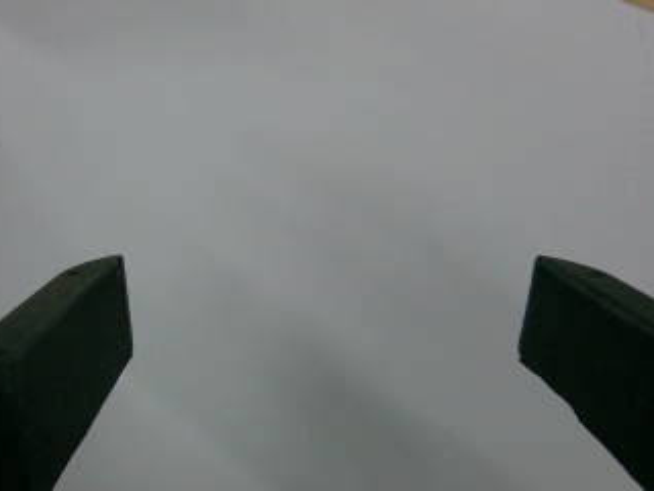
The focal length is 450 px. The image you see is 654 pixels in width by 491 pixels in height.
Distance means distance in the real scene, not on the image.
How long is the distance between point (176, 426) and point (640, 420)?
4.40 inches

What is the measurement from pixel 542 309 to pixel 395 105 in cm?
15.3

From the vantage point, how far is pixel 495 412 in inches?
5.86

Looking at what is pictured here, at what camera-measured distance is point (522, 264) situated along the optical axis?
0.599 ft

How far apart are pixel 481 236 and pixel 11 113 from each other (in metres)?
0.21

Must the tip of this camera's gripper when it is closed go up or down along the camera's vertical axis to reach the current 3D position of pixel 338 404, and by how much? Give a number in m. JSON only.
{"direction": "down", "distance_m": 0.044}

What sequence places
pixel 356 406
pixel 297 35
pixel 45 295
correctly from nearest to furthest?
pixel 45 295
pixel 356 406
pixel 297 35

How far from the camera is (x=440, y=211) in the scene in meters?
0.19

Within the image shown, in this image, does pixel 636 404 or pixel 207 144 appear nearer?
pixel 636 404

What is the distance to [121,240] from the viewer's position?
15.9 cm

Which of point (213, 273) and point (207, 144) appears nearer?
point (213, 273)

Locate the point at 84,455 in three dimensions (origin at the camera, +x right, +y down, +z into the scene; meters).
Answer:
(-0.069, 0.060, 0.120)

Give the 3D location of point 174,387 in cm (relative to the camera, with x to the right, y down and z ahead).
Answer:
(-4.8, 4.4, 13.5)

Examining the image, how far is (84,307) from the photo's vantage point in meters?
0.07

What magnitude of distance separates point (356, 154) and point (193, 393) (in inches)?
4.80

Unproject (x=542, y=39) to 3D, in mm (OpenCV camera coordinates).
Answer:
(128, -122, 275)

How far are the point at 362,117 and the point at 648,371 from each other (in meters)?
0.17

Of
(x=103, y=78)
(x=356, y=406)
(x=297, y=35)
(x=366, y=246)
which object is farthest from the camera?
(x=297, y=35)

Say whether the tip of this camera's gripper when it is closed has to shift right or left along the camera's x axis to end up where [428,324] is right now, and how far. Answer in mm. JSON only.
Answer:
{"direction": "right", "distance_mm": 37}

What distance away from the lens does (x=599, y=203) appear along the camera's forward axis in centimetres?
20.8

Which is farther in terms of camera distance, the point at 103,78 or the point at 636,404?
the point at 103,78

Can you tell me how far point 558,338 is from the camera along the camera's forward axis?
3.52 inches

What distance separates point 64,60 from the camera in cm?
20.6

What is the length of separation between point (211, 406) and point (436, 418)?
71mm

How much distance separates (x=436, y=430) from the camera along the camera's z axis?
0.467ft

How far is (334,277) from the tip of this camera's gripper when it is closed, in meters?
0.05

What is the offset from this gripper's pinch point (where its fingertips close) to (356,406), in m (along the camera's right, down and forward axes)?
(0.010, 0.044, 0.029)
